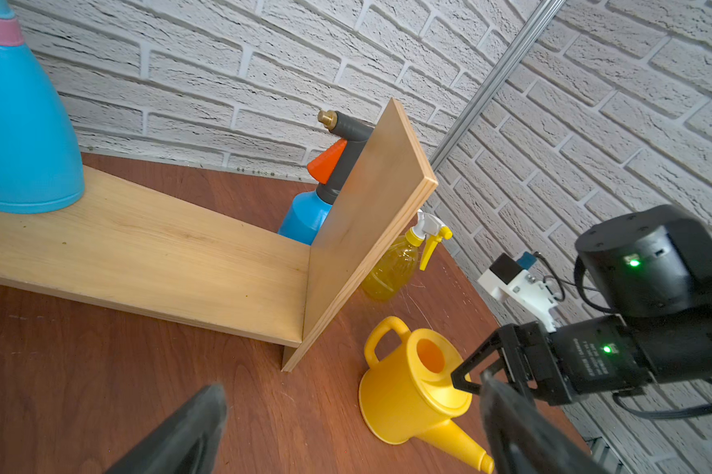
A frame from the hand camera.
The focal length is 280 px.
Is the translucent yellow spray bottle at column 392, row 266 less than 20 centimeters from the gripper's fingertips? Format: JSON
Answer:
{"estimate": false}
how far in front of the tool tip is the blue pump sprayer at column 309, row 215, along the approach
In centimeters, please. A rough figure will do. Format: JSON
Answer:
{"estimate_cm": 32}
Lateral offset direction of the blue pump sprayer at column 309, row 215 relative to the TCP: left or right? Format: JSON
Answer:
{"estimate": "left"}
